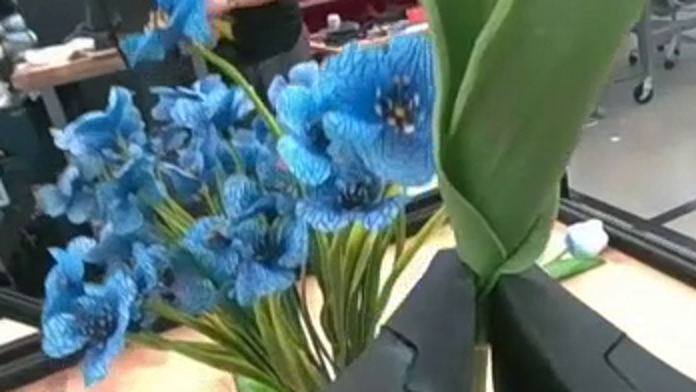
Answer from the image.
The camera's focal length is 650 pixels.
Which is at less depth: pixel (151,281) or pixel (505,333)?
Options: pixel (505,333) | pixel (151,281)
pixel (505,333)
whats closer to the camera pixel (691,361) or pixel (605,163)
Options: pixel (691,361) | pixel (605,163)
pixel (691,361)
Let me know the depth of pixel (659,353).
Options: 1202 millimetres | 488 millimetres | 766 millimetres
488 millimetres
